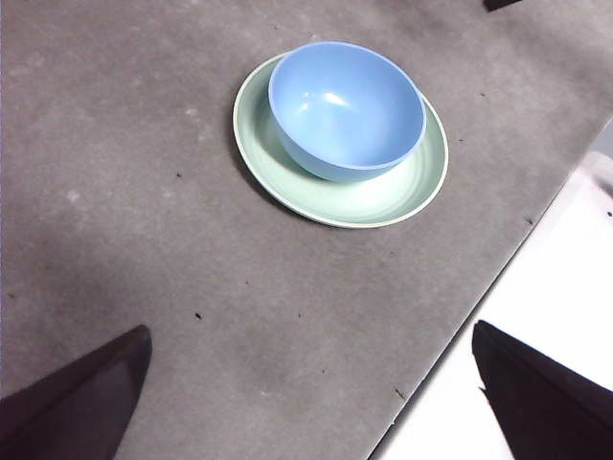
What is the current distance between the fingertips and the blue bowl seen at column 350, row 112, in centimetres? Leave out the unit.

33.3

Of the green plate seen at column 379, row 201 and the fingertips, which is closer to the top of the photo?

The green plate seen at column 379, row 201

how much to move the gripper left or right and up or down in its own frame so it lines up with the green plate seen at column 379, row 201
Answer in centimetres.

5.8 to the right, then 4.2 down

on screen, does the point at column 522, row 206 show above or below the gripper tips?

Above

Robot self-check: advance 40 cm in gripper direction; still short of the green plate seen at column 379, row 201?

Nope

